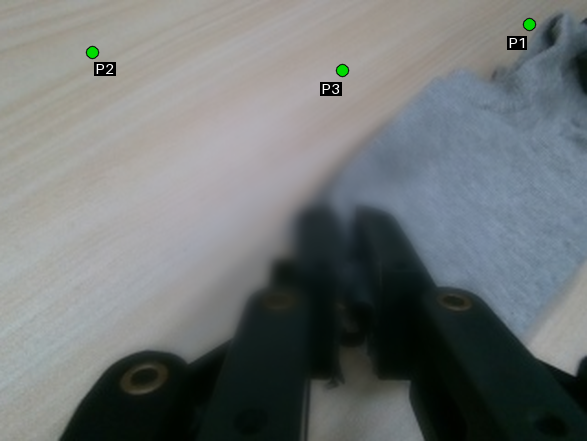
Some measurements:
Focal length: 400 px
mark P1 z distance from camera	212 millimeters
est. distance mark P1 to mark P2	220 millimeters
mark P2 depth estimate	163 millimeters
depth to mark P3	176 millimeters
